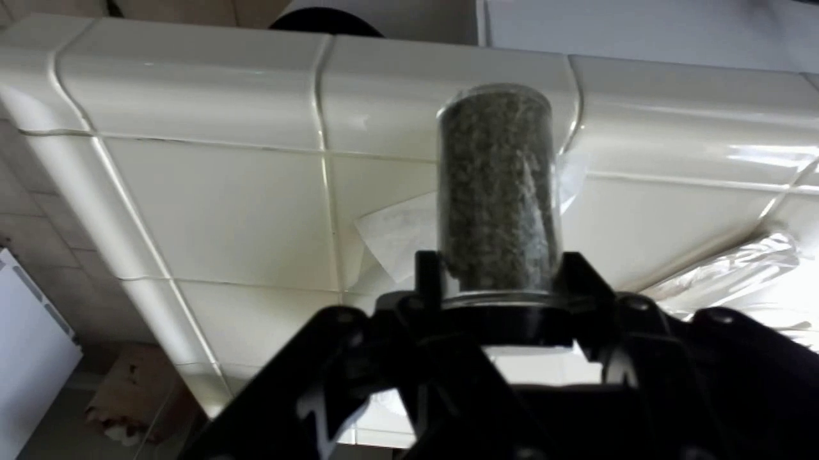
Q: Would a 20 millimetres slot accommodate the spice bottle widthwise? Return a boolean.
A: False
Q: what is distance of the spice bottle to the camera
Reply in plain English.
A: Roughly 139 millimetres.
